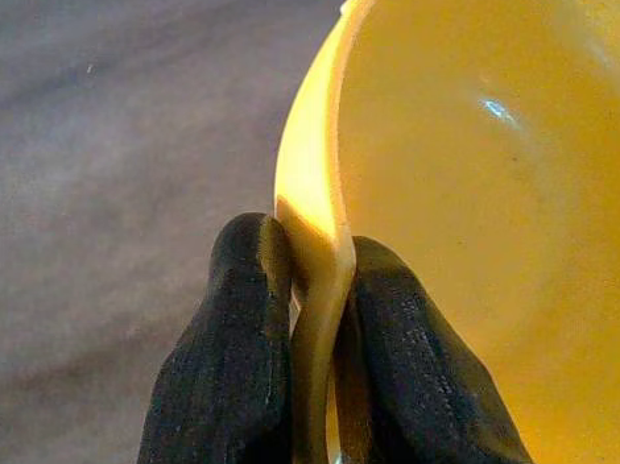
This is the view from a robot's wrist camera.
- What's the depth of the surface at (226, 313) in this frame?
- Roughly 66 mm.
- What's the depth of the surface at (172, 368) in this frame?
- Roughly 63 mm.
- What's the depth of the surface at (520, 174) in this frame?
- Roughly 161 mm.
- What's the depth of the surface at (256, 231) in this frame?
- Roughly 81 mm.
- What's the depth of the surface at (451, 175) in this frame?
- Roughly 155 mm.
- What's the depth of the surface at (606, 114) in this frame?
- Roughly 155 mm.
